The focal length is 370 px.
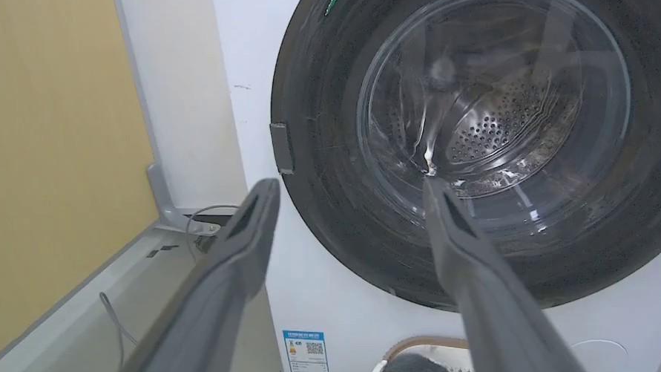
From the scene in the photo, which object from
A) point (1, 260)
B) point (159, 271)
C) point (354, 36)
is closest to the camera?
point (354, 36)

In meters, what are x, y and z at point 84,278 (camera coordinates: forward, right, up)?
(0.924, -0.594, -0.224)

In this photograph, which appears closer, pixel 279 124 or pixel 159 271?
pixel 279 124

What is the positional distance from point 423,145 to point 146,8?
0.859 metres

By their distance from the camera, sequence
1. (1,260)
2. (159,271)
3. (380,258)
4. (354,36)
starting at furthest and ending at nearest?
1. (159,271)
2. (1,260)
3. (380,258)
4. (354,36)

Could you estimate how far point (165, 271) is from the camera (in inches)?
41.62

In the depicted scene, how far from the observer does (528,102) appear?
1.406ft

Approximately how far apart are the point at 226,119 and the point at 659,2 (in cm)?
95.6

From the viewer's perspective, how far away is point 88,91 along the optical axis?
87.1cm

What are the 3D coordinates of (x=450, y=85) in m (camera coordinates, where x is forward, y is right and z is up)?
(0.435, 0.148, 0.125)

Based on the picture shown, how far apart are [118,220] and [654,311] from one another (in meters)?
1.161

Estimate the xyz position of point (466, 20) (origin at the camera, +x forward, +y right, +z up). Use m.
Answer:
(0.380, 0.149, 0.183)

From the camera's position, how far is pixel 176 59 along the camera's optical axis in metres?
0.992

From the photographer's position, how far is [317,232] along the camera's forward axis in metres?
0.476

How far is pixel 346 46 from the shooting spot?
0.381 m

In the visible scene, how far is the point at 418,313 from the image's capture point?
1.798 ft

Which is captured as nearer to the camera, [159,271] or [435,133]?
[435,133]

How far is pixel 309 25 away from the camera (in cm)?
36.4

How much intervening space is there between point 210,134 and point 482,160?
0.830 metres

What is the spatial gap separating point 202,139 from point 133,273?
420 mm

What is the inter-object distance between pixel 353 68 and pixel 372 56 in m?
0.026

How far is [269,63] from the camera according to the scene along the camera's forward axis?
419 millimetres

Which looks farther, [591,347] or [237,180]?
[237,180]
